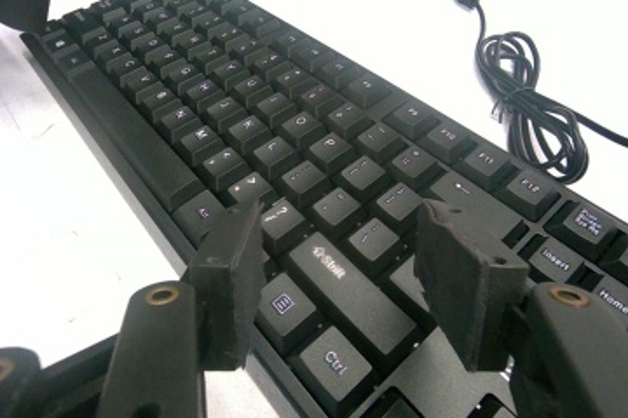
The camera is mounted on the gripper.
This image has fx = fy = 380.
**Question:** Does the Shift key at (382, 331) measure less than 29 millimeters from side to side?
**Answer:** Yes

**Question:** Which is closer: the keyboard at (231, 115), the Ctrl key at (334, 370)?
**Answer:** The Ctrl key

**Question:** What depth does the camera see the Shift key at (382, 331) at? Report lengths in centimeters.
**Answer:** 11.3 centimeters

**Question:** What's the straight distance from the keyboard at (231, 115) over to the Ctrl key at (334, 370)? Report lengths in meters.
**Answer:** 0.118 meters

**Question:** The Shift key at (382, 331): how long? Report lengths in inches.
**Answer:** 1.9 inches

